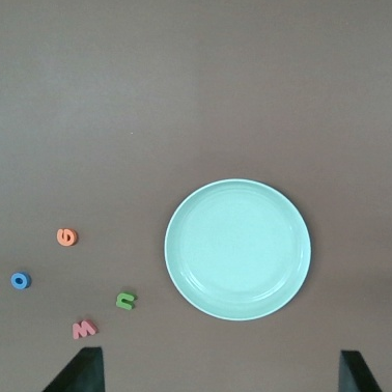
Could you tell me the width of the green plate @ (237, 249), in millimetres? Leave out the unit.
199
